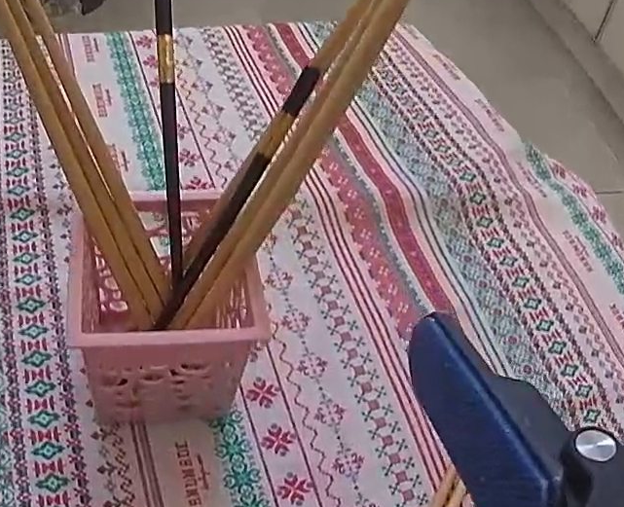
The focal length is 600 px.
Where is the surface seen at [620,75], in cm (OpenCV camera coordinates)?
(59.0, -29.4, 97.6)

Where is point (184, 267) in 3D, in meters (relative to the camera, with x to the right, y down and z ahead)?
(-0.057, 0.006, 0.265)

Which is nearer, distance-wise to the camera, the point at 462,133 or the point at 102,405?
the point at 102,405

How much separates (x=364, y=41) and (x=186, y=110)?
249mm

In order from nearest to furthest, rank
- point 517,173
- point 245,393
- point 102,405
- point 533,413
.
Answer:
point 533,413, point 102,405, point 245,393, point 517,173

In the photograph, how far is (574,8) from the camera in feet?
3.47

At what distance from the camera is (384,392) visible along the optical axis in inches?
13.14

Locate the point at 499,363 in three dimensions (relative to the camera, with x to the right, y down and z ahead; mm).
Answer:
(119, 70, 359)

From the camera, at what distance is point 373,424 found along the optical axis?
321 millimetres

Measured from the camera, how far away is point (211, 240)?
0.839 feet

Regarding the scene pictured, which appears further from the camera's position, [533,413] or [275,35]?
[275,35]

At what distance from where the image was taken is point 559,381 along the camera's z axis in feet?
1.18

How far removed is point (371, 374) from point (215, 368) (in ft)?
0.39

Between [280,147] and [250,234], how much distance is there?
0.124 ft

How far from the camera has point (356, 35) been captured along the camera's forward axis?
0.21 m

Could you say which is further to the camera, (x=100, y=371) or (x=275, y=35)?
(x=275, y=35)

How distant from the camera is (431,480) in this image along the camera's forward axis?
30.7 centimetres

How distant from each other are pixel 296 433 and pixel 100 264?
136 millimetres

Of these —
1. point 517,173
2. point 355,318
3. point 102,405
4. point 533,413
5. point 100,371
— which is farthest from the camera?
point 517,173

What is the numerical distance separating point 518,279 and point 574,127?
70.1 centimetres

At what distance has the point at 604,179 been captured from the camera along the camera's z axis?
909 mm

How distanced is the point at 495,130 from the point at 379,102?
0.10m

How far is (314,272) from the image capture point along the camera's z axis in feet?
1.23
